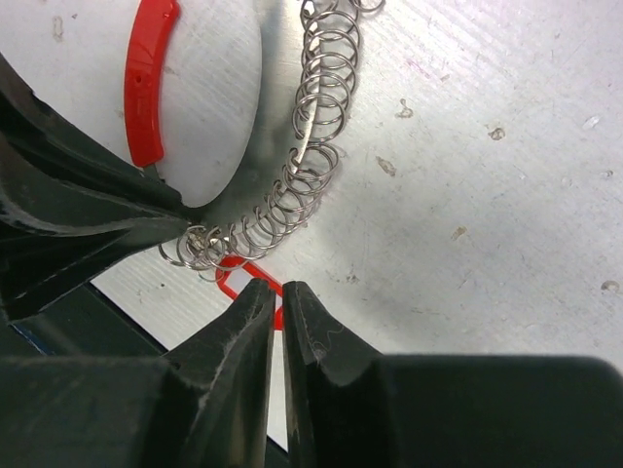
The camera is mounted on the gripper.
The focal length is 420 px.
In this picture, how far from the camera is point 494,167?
17.5 cm

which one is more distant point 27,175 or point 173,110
Point 173,110

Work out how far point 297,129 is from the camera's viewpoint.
18.8 cm

